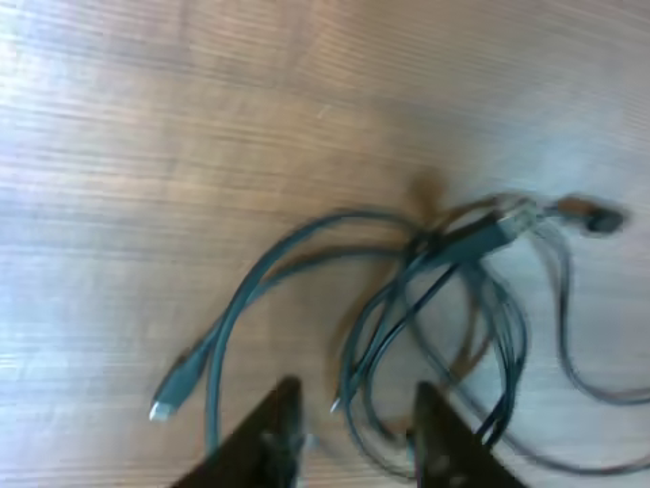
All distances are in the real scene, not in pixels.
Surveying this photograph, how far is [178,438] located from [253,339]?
0.060 metres

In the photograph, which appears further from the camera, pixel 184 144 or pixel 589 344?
pixel 589 344

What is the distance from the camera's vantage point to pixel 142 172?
0.159 meters

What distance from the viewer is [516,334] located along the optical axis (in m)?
0.223

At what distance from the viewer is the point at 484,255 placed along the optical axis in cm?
19.0

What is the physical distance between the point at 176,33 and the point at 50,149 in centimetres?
5.6

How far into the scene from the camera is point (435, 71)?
0.165m

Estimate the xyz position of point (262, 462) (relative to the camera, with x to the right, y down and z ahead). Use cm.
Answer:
(-0.9, 3.1, 6.2)

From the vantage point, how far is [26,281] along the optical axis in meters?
0.166

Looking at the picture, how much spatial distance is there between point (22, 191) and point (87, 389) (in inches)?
3.27

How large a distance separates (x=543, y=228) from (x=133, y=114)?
0.587 ft

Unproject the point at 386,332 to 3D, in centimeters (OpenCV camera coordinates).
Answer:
(2.9, 4.2, 20.6)

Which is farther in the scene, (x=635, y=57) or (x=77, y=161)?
(x=635, y=57)

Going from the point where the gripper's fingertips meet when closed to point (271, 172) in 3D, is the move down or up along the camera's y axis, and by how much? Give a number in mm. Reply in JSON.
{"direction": "up", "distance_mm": 61}

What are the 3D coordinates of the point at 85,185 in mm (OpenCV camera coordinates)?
(-81, -20, 157)

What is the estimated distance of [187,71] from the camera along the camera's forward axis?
150 mm

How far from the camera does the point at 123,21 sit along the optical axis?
142 mm

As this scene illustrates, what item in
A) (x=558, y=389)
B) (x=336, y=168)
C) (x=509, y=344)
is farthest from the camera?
(x=558, y=389)

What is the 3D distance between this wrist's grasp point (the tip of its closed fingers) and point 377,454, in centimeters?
16.3

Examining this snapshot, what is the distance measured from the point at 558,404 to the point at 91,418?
24.7cm

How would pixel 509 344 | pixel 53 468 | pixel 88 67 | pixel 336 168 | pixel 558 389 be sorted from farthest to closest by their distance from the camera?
pixel 558 389 → pixel 509 344 → pixel 53 468 → pixel 336 168 → pixel 88 67

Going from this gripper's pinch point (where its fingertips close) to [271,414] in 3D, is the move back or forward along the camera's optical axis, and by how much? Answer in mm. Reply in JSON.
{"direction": "back", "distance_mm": 20}

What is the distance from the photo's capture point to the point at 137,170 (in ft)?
0.520

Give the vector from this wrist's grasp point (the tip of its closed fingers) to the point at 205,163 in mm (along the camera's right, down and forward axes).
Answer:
(-50, -63, 67)

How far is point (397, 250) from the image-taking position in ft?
0.626

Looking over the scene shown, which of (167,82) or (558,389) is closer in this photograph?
(167,82)

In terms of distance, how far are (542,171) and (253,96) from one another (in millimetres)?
129
